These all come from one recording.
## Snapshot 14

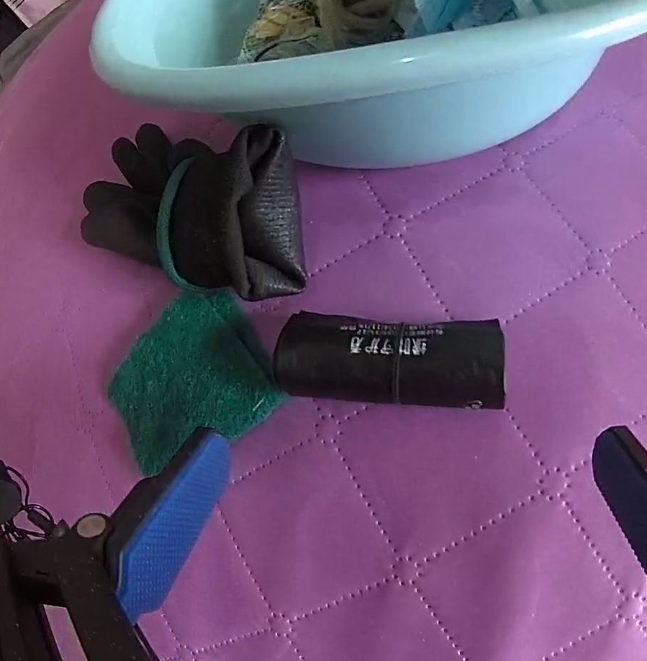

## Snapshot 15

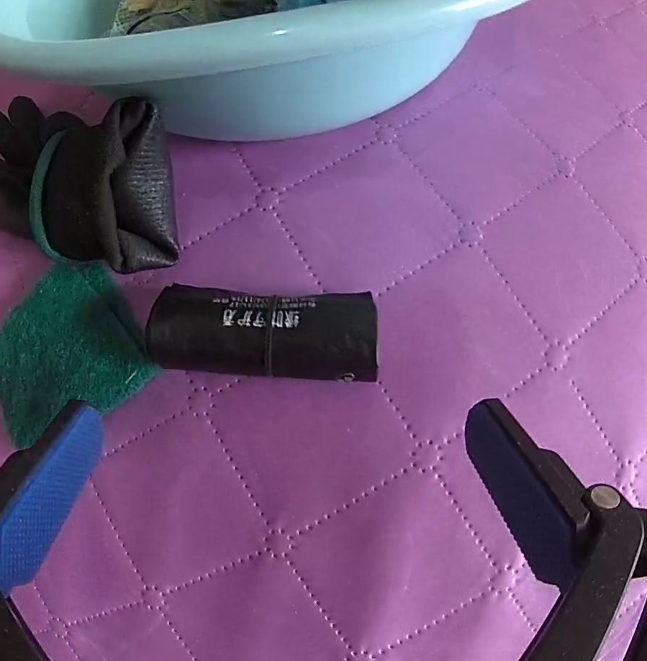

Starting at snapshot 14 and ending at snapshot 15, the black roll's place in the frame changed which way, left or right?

left

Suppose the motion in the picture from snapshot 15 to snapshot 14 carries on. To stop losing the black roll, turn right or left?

right

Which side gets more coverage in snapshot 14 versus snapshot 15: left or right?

left

